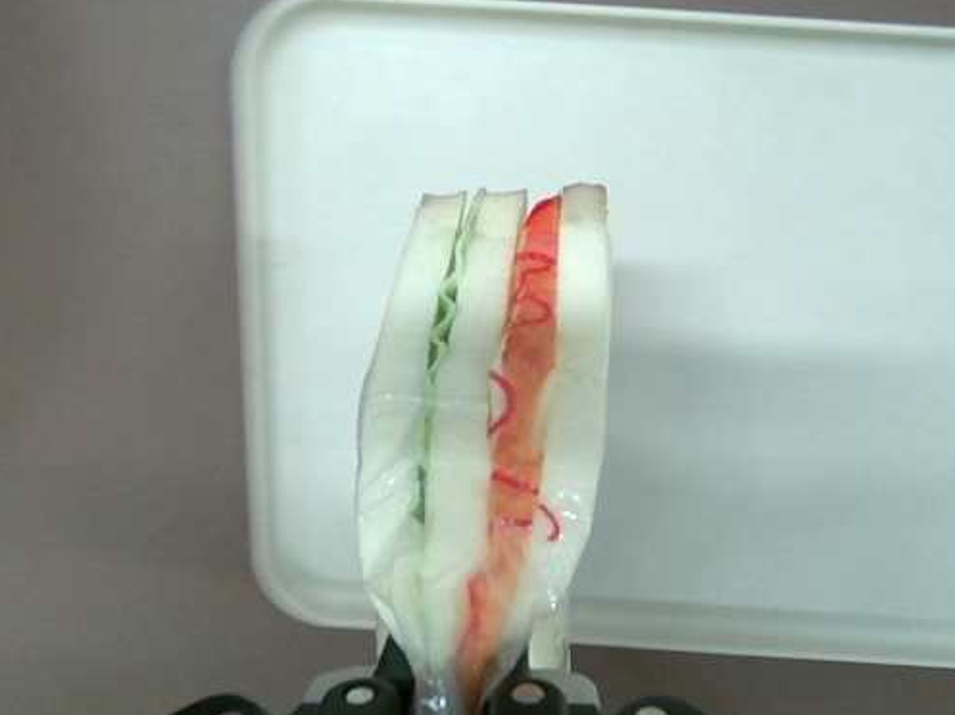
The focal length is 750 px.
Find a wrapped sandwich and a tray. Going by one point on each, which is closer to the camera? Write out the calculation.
Wrapped sandwich: at (485, 456), depth ≈ 13.3 cm
Tray: at (863, 310), depth ≈ 30.6 cm
Depths: 13.3 < 30.6
Closer: wrapped sandwich
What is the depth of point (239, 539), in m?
0.347
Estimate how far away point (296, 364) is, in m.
0.322
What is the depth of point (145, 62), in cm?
29.3
